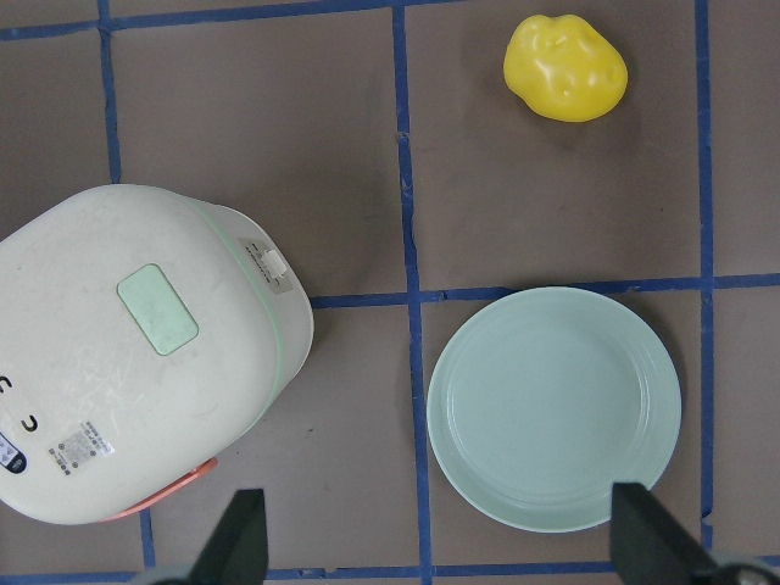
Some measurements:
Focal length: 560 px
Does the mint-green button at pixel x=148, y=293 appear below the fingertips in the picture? No.
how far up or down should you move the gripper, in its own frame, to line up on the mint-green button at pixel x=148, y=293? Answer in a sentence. In the gripper frame, the vertical correction needed to align with the mint-green button at pixel x=148, y=293 is 4.5cm up.
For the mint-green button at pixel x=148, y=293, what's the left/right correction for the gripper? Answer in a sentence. To be in line with the mint-green button at pixel x=148, y=293, the fingertips should slide 14.2cm to the left.
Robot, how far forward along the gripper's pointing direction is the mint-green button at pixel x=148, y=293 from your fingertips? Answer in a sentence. The forward distance from the fingertips along the approach axis to the mint-green button at pixel x=148, y=293 is 14.2cm.
